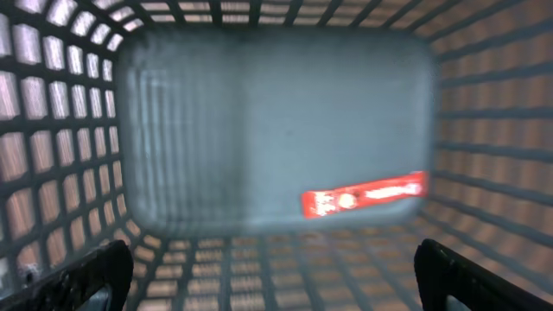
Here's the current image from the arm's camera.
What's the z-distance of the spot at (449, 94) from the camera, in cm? Around 30.7 cm
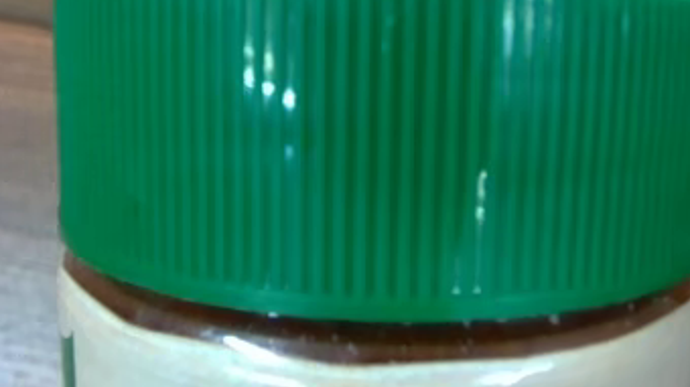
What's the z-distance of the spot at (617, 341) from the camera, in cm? Around 6.0 cm
